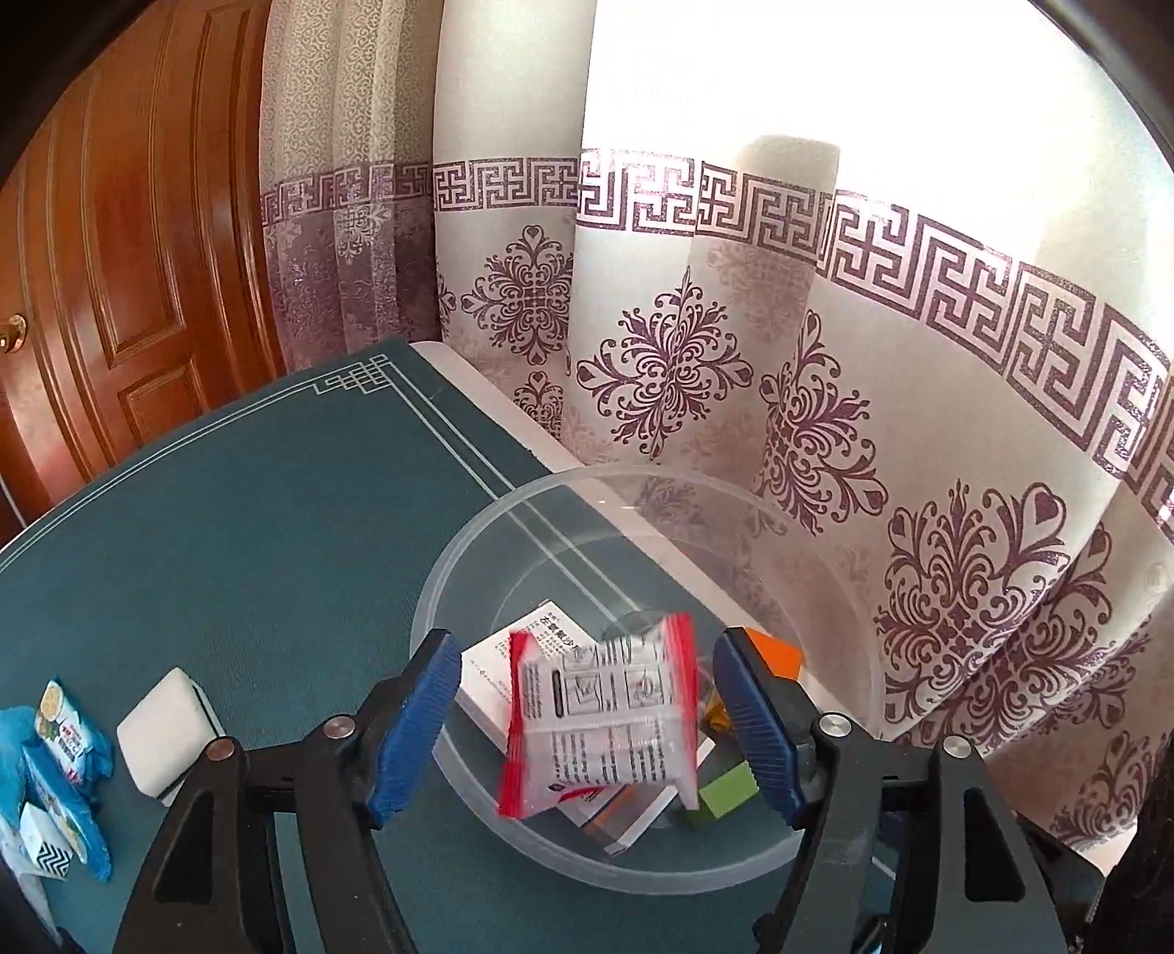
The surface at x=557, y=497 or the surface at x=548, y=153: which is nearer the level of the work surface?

surface at x=557, y=497

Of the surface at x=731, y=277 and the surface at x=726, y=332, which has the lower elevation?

surface at x=726, y=332

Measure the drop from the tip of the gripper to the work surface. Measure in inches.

3.4

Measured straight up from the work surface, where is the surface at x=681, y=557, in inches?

0.0

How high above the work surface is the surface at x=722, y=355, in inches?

3.2

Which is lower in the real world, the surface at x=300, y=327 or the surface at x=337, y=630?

surface at x=337, y=630

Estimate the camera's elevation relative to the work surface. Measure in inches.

8.0

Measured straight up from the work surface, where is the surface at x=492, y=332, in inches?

1.1

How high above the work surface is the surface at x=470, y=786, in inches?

1.4

